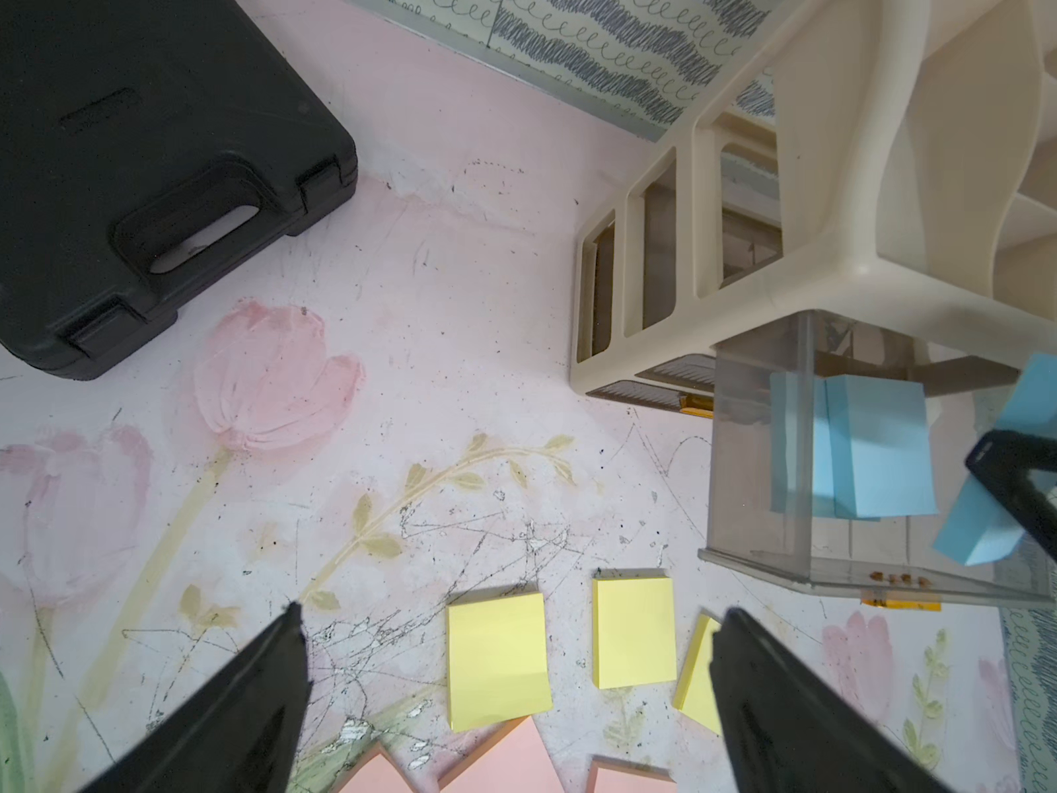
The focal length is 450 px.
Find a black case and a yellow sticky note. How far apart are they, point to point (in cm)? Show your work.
Black case: pixel (86, 127), depth: about 25.9 cm
Yellow sticky note: pixel (496, 632), depth: about 33.7 cm
Offset across the image: about 39.4 cm
Depth offset = 33.7 - 25.9 = 7.8 cm
Distance = sqrt(offset across the image^2 + depth offset^2) = sqrt(39.4^2 + 7.8^2) = 40.2 cm
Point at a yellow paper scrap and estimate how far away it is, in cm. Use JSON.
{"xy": [694, 695], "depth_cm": 38.2}
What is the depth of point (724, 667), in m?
0.09
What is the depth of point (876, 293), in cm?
18.3
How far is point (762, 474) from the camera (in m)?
0.21
